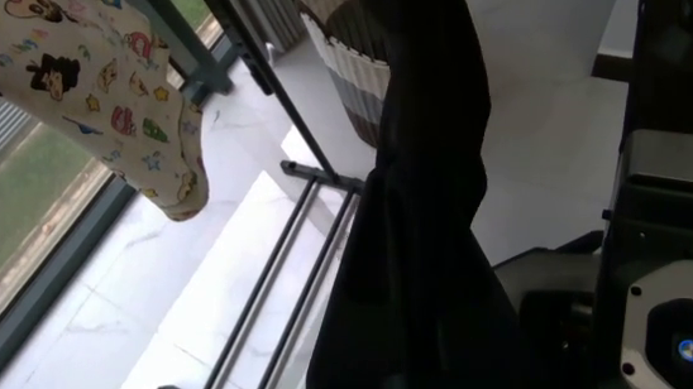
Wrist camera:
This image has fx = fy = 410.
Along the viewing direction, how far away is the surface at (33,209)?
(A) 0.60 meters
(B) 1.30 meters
B

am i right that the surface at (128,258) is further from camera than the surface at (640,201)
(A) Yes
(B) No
A

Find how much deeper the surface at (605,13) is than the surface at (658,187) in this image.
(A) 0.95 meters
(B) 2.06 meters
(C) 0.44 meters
A

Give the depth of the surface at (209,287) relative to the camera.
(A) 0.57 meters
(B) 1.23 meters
B

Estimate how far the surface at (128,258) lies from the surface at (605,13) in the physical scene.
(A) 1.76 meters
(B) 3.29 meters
A

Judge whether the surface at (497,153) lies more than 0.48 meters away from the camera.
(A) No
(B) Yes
B

